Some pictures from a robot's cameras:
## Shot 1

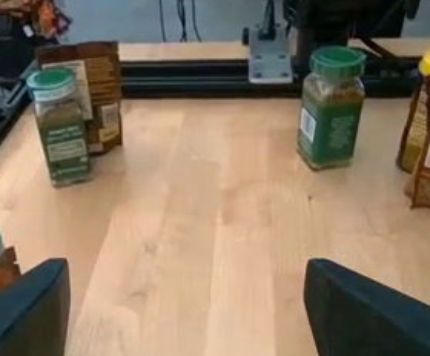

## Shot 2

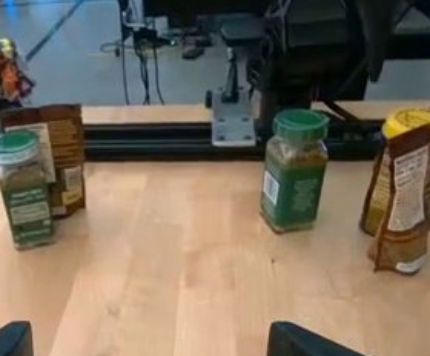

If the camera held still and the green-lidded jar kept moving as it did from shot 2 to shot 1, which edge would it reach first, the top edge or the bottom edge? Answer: The top edge.
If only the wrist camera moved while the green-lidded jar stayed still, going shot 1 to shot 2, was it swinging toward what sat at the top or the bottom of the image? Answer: The top.
